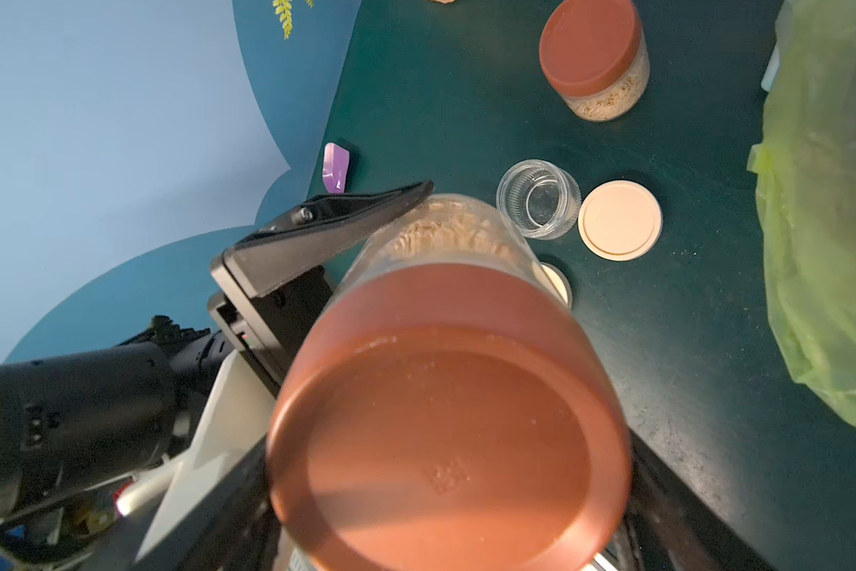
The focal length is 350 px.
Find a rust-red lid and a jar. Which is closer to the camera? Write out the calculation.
Rust-red lid: at (451, 464), depth: about 7.5 cm
Jar: at (595, 59), depth: about 30.0 cm
Comparison: 7.5 < 30.0
Closer: rust-red lid
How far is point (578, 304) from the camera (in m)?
0.41
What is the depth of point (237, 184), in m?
0.66
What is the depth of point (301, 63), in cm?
63.4
